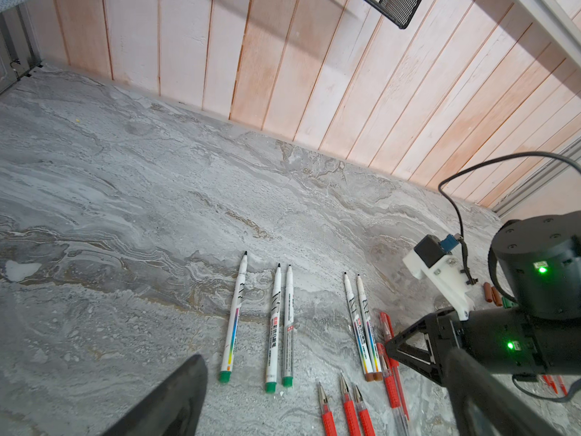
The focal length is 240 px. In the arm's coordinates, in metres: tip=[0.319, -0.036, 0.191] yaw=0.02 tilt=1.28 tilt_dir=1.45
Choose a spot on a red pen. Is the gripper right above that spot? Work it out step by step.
Red pen: at (327, 416)
Going straight down, the gripper lands at: (241, 426)
Error right in the picture ≈ 0.080 m
Error up in the picture ≈ 0.010 m
Picture right, in the arm's axes = (cos(yaw), sin(yaw)) = (cos(0.02), sin(0.02)) = (1.000, 0.020)
Picture up, in the arm's axes = (-sin(yaw), cos(yaw)) = (-0.020, 1.000)
Move = error right × picture right + error up × picture up = 0.080 × (1.000, 0.020) + 0.010 × (-0.020, 1.000) = (0.080, 0.012) m
Target = tip + move = (0.319, -0.036) + (0.080, 0.012) = (0.399, -0.024) m
Distance to move = √(0.080² + 0.012²) = 0.081 m
Lined up (within 0.02 m)? 0.081 ≥ 0.02, so no
